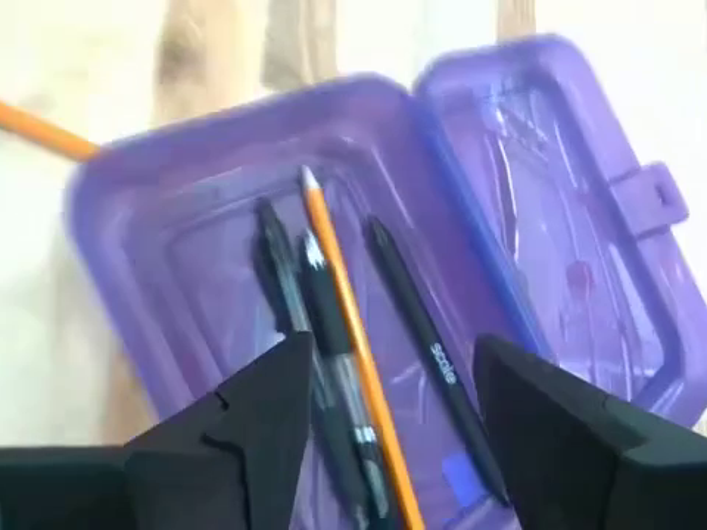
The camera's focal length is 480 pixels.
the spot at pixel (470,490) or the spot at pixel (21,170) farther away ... the spot at pixel (470,490)
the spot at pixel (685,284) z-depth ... 28.3 cm
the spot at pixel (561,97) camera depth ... 28.3 cm
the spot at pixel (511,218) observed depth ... 25.8 cm
